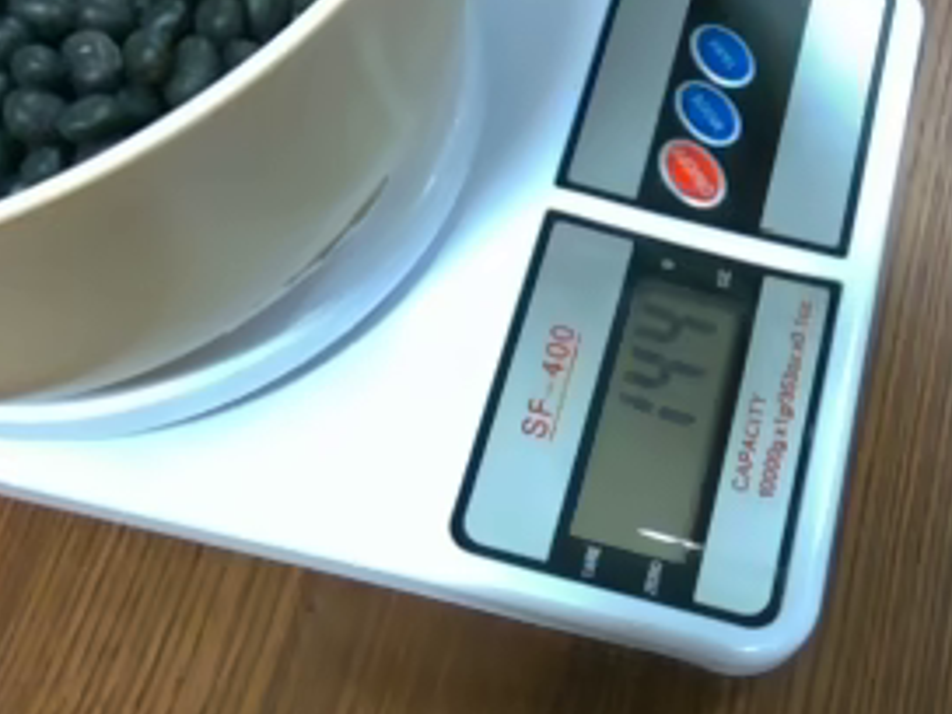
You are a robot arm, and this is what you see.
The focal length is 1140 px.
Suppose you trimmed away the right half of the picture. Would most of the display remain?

No

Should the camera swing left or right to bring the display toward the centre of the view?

Right

